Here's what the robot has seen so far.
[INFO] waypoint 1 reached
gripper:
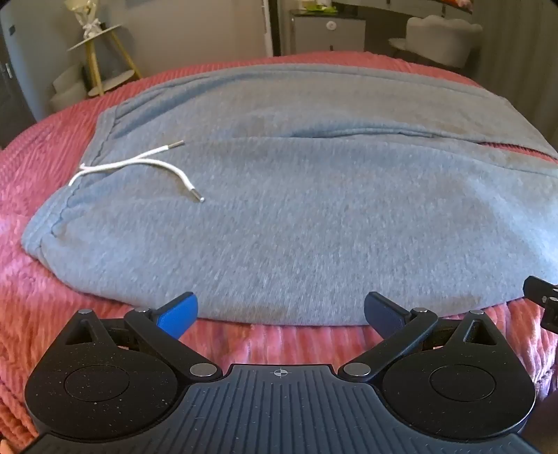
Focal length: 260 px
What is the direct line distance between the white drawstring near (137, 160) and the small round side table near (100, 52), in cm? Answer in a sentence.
It's about 194.8 centimetres.

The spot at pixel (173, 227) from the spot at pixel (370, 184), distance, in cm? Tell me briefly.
Approximately 22.0 centimetres.

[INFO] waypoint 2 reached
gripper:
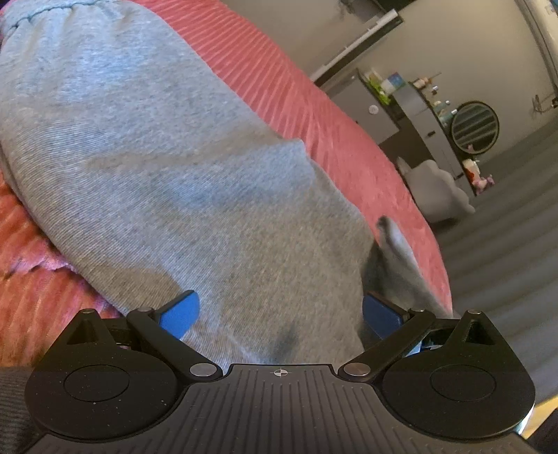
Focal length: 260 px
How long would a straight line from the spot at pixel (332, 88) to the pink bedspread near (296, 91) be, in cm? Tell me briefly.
114.3 centimetres or so.

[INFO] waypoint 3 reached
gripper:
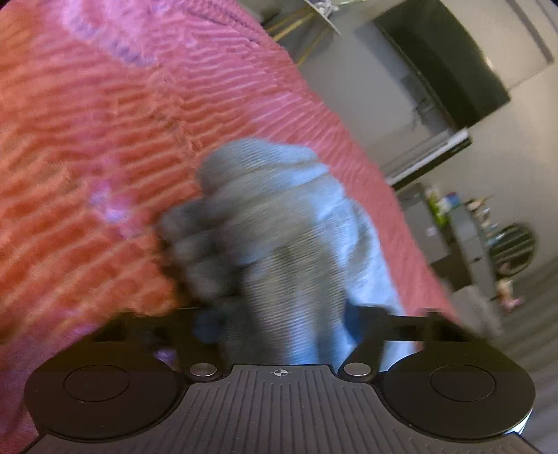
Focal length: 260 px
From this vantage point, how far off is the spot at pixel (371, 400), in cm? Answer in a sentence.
The depth is 5.0 centimetres.

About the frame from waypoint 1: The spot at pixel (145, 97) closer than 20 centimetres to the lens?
no

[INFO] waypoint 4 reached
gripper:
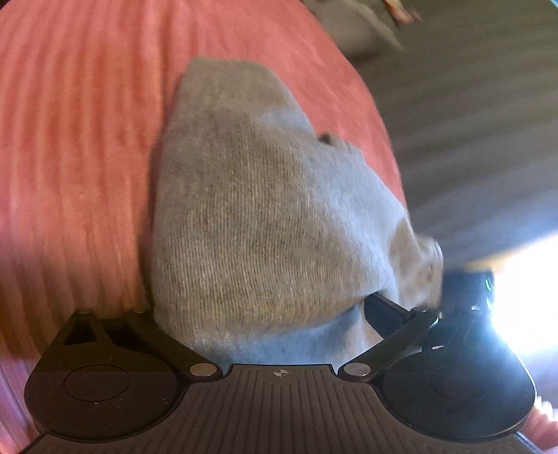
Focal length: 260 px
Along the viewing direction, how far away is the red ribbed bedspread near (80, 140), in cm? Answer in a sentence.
The depth is 8.0 centimetres.

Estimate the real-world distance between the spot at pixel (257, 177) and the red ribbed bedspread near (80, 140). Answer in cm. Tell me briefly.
roughly 8.0 centimetres

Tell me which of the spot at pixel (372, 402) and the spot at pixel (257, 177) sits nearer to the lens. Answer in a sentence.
I'd say the spot at pixel (372, 402).

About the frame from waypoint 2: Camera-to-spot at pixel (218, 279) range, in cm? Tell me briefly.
Approximately 17.0 centimetres.

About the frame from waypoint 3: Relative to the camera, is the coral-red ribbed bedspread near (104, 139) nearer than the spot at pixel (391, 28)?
yes

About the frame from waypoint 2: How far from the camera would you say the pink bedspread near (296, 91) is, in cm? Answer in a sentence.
It's 41.9 centimetres away.

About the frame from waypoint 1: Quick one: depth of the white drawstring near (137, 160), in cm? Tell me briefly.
Approximately 31.8 centimetres.

